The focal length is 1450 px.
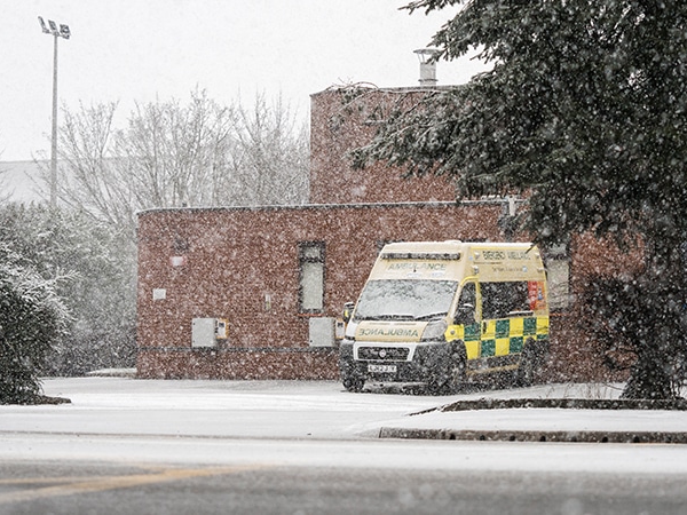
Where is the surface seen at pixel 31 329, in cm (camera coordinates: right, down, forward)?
(-483, 111, 2257)

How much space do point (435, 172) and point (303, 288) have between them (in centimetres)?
1424

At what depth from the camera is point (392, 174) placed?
40.8 metres

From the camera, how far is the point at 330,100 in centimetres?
4335

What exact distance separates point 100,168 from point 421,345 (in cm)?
3774

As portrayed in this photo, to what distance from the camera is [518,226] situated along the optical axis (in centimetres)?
1944

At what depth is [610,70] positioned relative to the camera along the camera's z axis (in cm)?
1702

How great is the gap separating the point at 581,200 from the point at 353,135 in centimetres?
2479

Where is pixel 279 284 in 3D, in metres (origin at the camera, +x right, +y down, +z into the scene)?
(-1.48, 0.63, 33.87)

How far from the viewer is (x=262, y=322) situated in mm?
33903

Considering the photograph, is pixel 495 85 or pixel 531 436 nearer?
pixel 531 436

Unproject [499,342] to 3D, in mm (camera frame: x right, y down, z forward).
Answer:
(2953, 1612, 27400)

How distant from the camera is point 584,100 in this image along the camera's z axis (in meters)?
17.4

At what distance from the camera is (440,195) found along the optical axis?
3987 cm

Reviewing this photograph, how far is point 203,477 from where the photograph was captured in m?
9.71

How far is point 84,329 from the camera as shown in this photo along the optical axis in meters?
43.0

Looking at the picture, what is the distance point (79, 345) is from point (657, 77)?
2661 centimetres

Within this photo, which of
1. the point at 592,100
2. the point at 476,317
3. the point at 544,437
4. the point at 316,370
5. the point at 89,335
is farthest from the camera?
the point at 89,335

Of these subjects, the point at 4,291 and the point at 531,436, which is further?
the point at 4,291

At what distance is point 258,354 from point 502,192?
15.7 m

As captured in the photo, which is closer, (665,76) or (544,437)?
(544,437)

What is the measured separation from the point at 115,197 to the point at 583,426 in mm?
48062

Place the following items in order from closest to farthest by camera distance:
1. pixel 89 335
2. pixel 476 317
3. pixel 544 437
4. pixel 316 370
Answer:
pixel 544 437 < pixel 476 317 < pixel 316 370 < pixel 89 335
